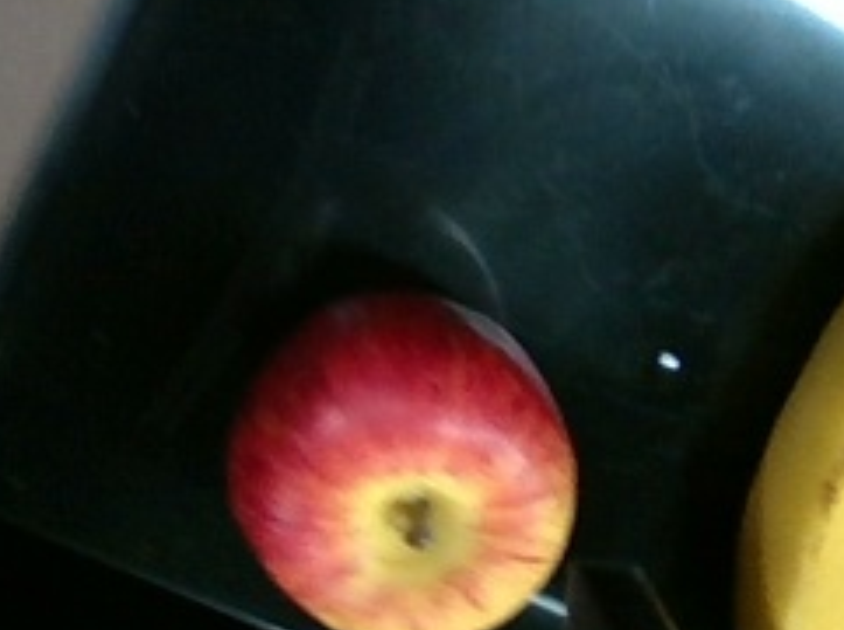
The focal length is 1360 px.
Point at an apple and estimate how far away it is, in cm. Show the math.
Location: (400, 460)
Edges: (279, 347), (531, 599)
Size in pixels = √((531 - 279)² + (599 - 347)²) = 356 px
Actual size ≈ 7.4 cm
Distance = focal length · actual size / size in pixels = 1360 · 7.4 / 356 = 28.3 cm
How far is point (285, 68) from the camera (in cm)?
31.9
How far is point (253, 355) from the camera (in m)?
0.34
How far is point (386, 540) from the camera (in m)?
0.28
